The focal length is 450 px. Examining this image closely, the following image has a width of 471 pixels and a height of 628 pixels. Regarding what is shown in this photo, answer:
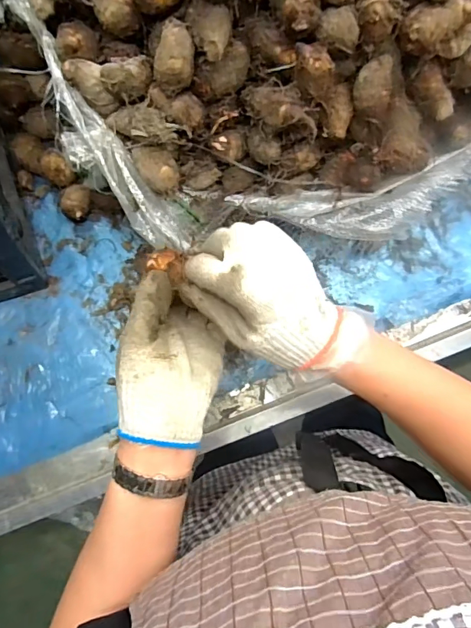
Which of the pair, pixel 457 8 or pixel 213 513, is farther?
pixel 213 513

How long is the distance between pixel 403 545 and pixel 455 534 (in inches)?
1.17

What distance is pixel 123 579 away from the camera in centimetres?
33.5

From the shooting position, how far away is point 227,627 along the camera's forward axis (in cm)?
22.8

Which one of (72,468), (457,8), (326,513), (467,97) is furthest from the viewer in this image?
(72,468)

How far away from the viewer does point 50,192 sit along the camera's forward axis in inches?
22.51

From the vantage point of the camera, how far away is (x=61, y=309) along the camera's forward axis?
560 millimetres

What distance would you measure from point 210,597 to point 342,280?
1.312 ft

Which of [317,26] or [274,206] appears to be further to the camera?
[274,206]

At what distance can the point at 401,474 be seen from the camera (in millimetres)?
462

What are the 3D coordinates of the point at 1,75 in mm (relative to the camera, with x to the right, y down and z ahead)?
(-272, -278, 527)

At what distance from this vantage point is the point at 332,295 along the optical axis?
1.850 feet

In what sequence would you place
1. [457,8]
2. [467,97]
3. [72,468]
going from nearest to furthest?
[457,8]
[467,97]
[72,468]

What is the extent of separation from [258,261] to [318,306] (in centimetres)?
6.1

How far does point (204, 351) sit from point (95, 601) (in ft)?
0.67

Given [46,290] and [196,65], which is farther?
[46,290]

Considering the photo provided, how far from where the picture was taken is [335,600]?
23.7 centimetres

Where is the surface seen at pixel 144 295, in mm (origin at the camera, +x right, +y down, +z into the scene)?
(-69, -14, 343)

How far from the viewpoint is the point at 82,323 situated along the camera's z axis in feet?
1.83

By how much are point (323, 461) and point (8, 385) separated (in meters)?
0.38

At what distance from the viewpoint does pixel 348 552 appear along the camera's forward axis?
267mm

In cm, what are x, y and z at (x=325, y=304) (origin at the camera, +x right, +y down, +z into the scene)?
(7.2, -0.8, 36.1)

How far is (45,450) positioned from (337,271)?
0.42 meters
